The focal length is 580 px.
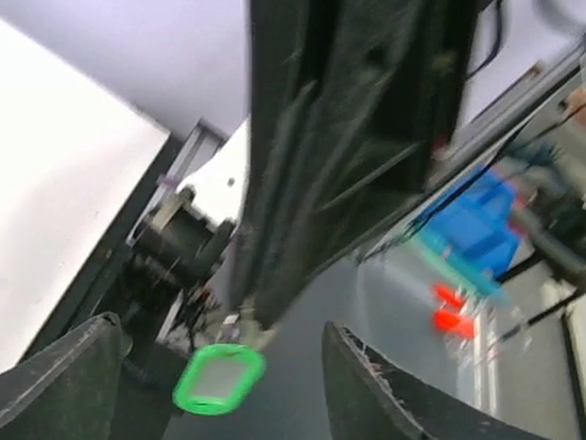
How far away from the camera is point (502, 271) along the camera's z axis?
107.8 centimetres

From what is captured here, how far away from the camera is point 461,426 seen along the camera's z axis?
81 mm

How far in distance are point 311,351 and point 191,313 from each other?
0.582ft

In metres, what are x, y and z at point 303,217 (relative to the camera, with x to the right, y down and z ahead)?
(0.003, 0.000, 0.168)

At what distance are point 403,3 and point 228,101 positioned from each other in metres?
0.657

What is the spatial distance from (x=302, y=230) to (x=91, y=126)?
604 mm

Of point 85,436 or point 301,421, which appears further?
point 301,421

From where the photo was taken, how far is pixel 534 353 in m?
2.593

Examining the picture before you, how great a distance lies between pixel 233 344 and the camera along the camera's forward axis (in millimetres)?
170

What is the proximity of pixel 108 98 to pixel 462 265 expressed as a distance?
65.5 centimetres

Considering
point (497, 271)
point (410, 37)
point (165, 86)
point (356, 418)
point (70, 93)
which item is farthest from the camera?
point (497, 271)

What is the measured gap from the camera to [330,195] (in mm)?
179

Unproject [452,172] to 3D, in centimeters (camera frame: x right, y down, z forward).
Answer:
(19.9, -5.8, 75.0)

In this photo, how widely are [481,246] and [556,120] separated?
1.171 ft

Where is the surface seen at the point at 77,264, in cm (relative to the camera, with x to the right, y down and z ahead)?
(-22.4, 4.6, 57.9)

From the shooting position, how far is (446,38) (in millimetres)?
188

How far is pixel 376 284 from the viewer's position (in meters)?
0.863

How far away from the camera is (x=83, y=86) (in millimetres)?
739

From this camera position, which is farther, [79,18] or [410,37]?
[79,18]

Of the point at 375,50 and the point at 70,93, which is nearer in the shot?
the point at 375,50

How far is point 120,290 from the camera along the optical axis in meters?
0.575

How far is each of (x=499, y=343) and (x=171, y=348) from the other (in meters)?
0.586

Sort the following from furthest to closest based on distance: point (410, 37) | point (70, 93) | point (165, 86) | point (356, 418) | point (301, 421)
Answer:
point (165, 86), point (70, 93), point (301, 421), point (410, 37), point (356, 418)
